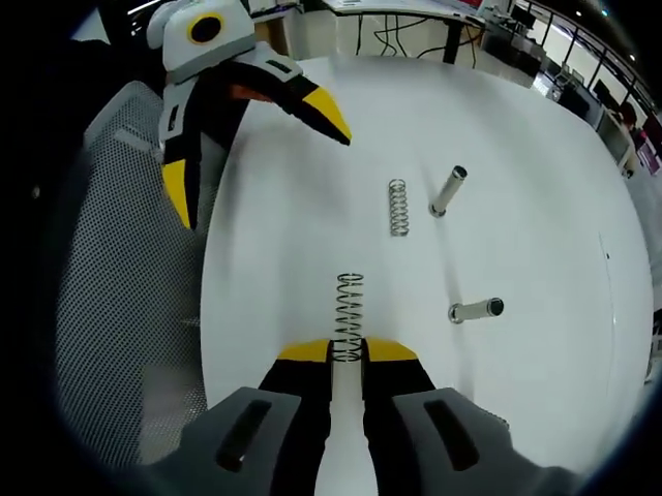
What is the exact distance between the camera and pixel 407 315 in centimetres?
15.5

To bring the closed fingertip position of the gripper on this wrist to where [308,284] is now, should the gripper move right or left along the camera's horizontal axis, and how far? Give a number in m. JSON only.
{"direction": "left", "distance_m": 0.028}

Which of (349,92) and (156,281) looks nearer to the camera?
(156,281)

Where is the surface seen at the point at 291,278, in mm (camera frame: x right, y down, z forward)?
(-39, 28, 173)

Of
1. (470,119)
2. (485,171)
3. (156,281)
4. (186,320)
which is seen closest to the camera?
(156,281)

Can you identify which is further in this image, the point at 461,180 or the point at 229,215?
the point at 229,215

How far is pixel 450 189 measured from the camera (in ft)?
0.497

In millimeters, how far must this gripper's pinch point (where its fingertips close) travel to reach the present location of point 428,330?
69

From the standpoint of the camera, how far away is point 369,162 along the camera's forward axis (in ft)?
0.699

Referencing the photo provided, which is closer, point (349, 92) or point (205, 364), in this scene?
point (205, 364)

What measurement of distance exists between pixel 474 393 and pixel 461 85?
1.577 ft

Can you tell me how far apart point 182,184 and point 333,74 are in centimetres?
34.1

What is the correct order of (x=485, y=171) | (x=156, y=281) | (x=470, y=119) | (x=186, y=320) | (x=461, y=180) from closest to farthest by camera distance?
(x=461, y=180) → (x=156, y=281) → (x=186, y=320) → (x=485, y=171) → (x=470, y=119)

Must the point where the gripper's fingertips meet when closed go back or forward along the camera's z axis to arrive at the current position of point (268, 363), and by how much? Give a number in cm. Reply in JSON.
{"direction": "forward", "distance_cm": 2.2}

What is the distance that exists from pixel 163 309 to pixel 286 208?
16.5 centimetres

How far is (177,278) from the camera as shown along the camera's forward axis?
0.610 feet

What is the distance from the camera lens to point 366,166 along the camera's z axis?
211mm

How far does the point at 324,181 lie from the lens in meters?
0.207

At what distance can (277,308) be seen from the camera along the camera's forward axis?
164mm

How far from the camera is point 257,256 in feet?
0.597

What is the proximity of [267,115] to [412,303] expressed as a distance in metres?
0.299

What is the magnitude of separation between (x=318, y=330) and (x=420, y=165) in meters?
0.186

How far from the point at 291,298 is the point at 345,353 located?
71 mm

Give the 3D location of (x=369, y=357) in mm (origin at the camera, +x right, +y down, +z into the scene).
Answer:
(13, 50, 87)

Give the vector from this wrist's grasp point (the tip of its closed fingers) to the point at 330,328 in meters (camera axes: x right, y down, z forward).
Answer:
(-0.011, 0.002, 0.030)

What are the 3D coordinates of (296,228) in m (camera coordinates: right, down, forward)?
(-0.038, -0.013, 0.189)

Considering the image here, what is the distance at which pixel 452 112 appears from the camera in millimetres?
250
